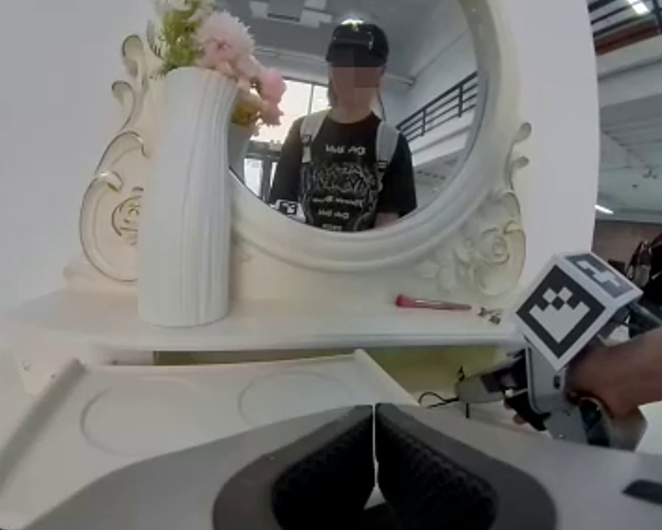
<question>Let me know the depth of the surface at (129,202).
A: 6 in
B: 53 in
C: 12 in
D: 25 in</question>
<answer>C</answer>
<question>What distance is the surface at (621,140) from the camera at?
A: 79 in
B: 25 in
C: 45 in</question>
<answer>A</answer>
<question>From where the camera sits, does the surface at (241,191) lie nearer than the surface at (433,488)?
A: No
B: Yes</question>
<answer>A</answer>
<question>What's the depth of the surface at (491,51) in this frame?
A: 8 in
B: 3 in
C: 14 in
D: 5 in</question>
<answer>C</answer>
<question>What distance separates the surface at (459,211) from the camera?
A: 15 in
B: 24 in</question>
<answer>A</answer>
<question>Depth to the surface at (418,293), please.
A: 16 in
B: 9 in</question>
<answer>A</answer>
